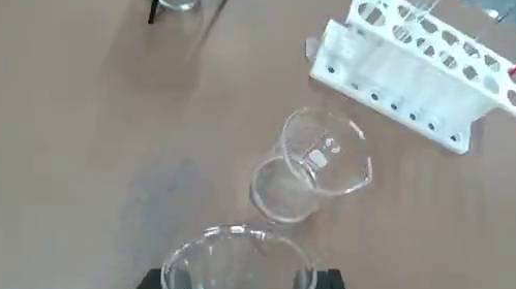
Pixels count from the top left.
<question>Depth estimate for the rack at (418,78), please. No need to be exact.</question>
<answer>Looks like 0.46m.</answer>
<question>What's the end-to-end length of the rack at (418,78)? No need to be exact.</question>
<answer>Roughly 0.22m at its longest.</answer>
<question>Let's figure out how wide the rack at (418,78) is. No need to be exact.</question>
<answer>Just about 0.12m.</answer>
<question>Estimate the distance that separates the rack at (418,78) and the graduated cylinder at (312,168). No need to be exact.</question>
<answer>Around 0.17m.</answer>
